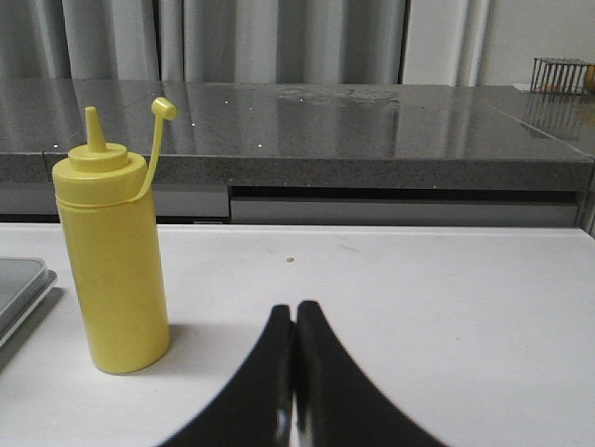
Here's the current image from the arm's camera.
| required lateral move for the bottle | Left |
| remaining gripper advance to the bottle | 19 cm |
